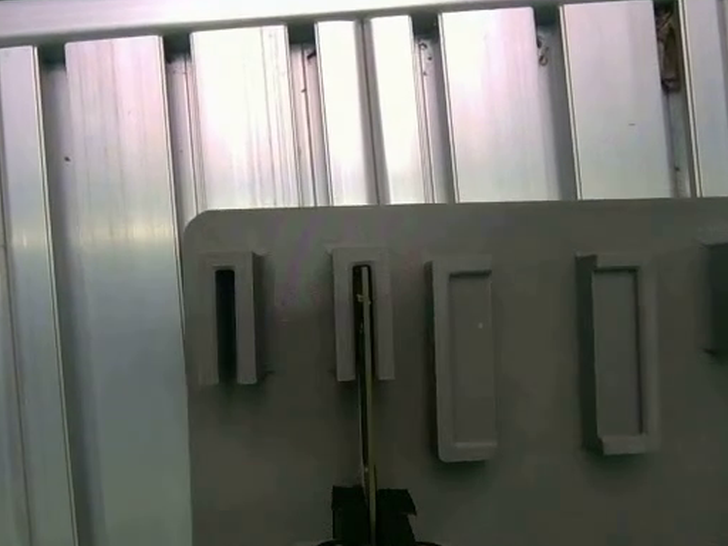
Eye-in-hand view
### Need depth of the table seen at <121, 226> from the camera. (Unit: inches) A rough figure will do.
Roughly 7 in

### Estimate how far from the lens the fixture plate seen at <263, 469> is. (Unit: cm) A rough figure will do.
Roughly 17 cm

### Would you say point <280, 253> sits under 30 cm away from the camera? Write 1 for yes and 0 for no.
1

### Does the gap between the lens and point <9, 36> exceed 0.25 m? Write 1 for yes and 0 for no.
0

